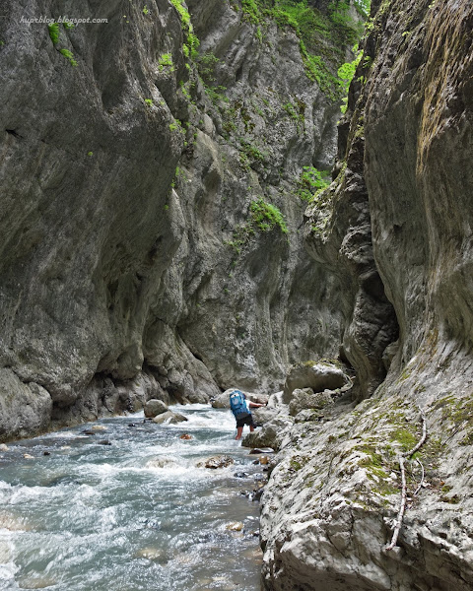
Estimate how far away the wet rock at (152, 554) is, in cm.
475.4
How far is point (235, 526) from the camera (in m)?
5.469
